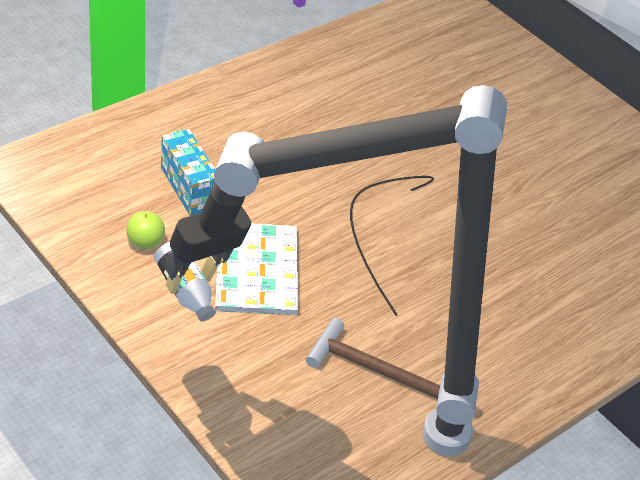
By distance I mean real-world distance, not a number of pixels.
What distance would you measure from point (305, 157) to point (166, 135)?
0.85m

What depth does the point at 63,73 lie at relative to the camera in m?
4.31

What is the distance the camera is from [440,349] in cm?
236.0

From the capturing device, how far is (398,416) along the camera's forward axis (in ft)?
7.34

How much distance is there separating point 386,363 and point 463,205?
55.7cm

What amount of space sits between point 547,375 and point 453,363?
36.4 centimetres

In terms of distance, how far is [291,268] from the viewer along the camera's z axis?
96.38 inches

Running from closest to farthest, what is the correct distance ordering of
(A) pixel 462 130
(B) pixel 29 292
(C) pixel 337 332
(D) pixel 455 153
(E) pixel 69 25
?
(A) pixel 462 130, (C) pixel 337 332, (D) pixel 455 153, (B) pixel 29 292, (E) pixel 69 25

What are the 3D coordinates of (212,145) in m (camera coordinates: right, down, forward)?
(-0.231, -0.203, 2.704)

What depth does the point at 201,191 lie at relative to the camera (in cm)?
250.1

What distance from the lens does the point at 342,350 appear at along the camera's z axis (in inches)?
90.71

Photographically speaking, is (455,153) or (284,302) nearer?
(284,302)

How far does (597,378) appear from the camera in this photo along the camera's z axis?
2349 mm

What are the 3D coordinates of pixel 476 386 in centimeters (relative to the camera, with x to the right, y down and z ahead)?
(26.5, 24.8, 213.2)

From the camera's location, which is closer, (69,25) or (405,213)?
(405,213)

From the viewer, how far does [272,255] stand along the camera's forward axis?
8.096 feet

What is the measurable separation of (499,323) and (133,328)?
0.70m
